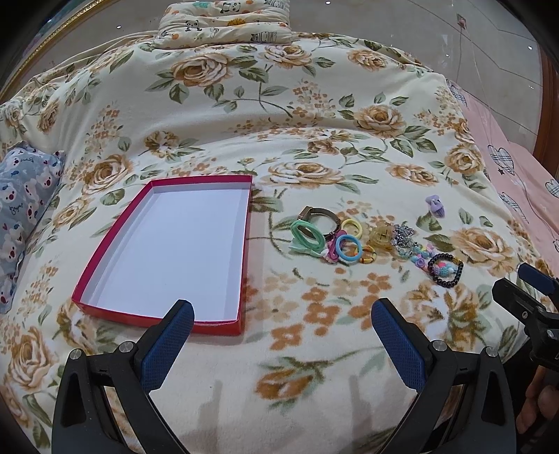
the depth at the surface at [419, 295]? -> ~19.8cm
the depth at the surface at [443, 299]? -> ~18.8cm
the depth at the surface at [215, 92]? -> ~47.5cm
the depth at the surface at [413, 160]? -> ~51.9cm
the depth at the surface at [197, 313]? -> ~20.0cm
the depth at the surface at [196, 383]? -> ~14.2cm
